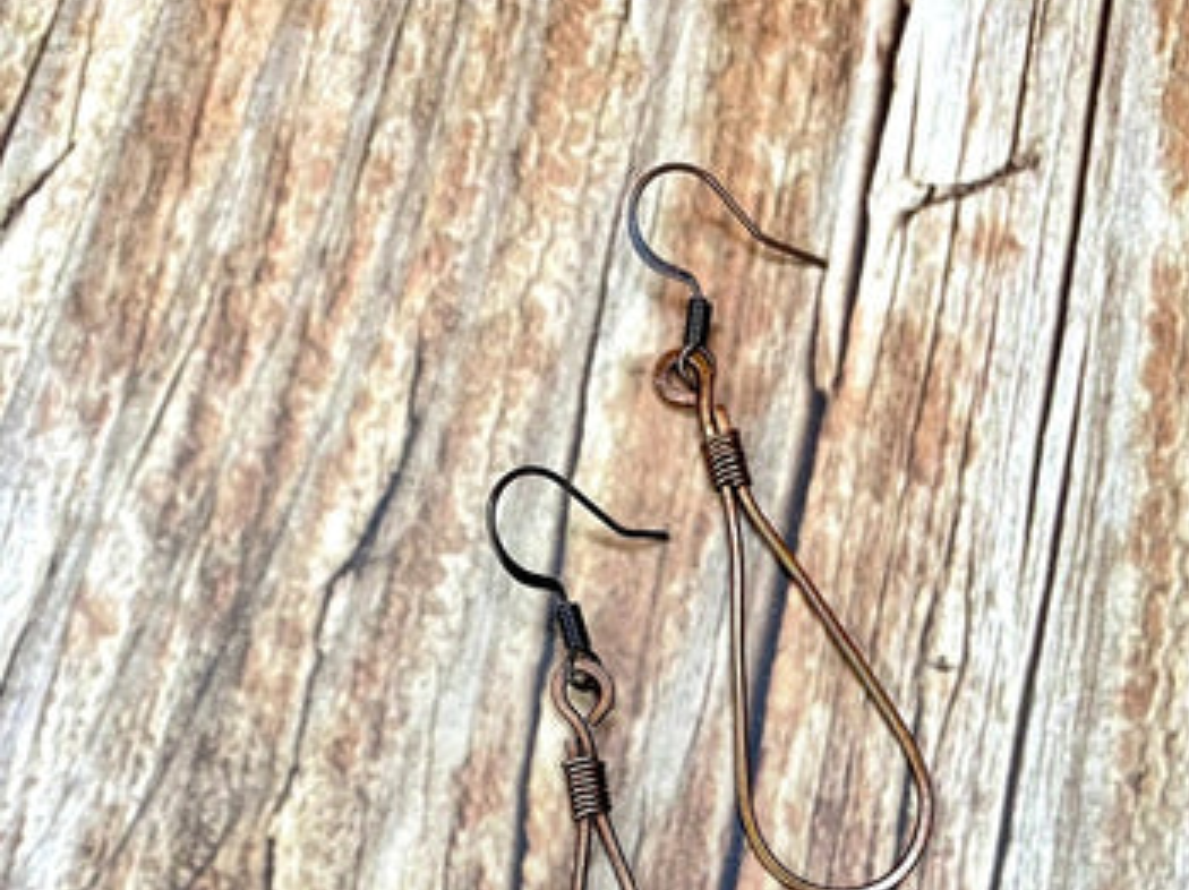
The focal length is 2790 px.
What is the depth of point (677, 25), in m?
0.25
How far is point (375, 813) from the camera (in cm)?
22.9
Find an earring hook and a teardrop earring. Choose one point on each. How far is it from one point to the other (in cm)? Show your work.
Earring hook: at (725, 202), depth ≈ 24.7 cm
Teardrop earring: at (589, 820), depth ≈ 22.7 cm
Difference in the image plane ≈ 5.6 cm
Depth difference = 24.7 − 22.7 = 2.0 cm
Straight-line distance = √(difference in the image plane² + depth difference²) = √(5.6² + 2.0²) = 5.9 cm
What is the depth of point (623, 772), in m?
0.23
